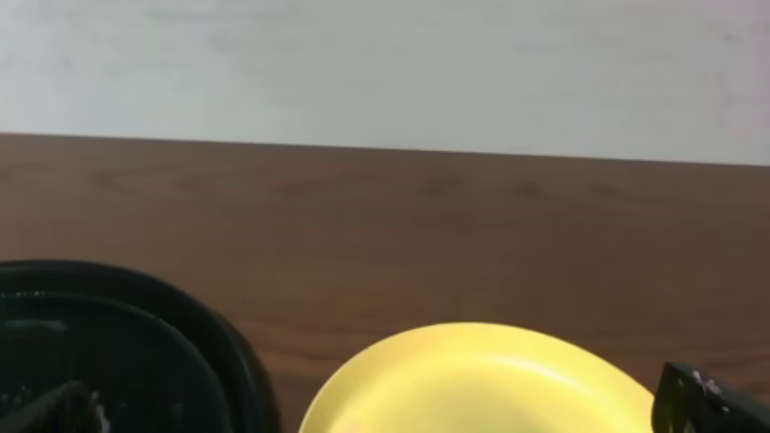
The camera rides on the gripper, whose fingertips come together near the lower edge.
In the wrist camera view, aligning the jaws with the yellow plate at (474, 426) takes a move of 5.9 centimeters to the right and 15.2 centimeters down.
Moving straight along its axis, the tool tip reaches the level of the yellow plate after 15.0 centimeters.
